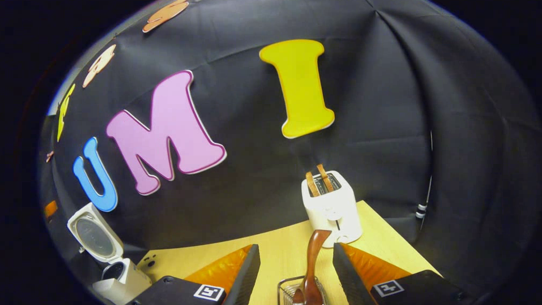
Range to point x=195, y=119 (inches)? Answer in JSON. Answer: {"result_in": 15.7}
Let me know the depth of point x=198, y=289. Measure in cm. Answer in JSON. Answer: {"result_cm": 5.5}
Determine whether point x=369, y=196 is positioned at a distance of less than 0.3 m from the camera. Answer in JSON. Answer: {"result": false}
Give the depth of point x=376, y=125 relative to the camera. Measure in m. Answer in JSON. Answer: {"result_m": 0.440}
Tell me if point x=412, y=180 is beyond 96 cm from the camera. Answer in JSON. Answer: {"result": false}
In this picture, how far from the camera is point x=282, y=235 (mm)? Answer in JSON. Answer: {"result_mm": 504}
